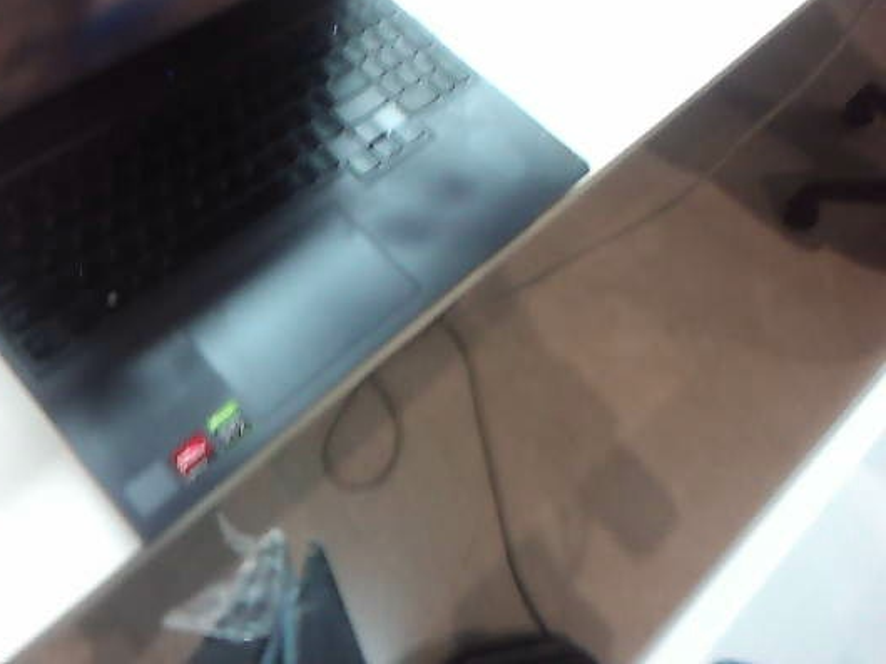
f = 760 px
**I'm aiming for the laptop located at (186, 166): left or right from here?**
left

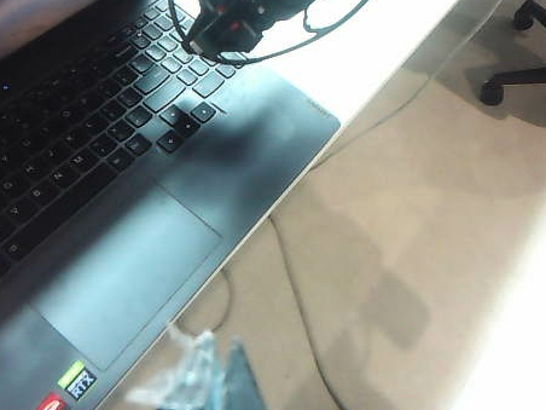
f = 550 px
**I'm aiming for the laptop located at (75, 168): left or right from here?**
left

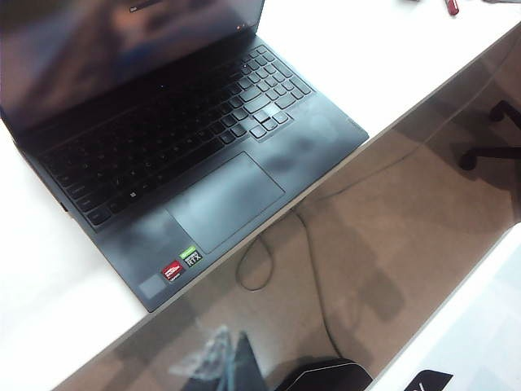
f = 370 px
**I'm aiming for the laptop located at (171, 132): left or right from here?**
left

